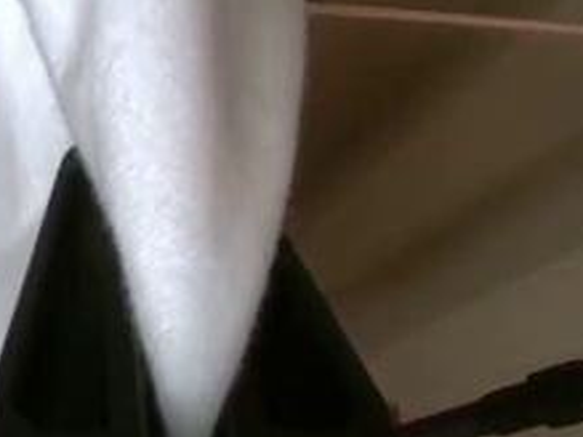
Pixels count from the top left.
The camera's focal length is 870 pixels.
Measured in 3D, the distance from the spot at pixel column 491, row 46 to the spot at pixel column 429, row 315 is 42 cm.
Measured in 3D, the distance from the spot at pixel column 360, row 113 to the spot at pixel column 347, row 270 is 28 cm.
Measured in 3D, the distance from the spot at pixel column 517, row 185 to the spot at pixel column 379, row 126 is 19 cm.
From the viewpoint of this photo, the spot at pixel column 517, row 185 is 102 cm away.
Of the spot at pixel column 379, row 126 and the spot at pixel column 400, row 350, the camera is farther from the spot at pixel column 400, row 350.
From the lens, the spot at pixel column 347, row 270 is about 130 cm away.
The distance between the lens and the spot at pixel column 360, row 113 is 113 cm.
Weighing the spot at pixel column 491, row 46 against the spot at pixel column 429, row 315 for camera distance, the nearer is the spot at pixel column 491, row 46.
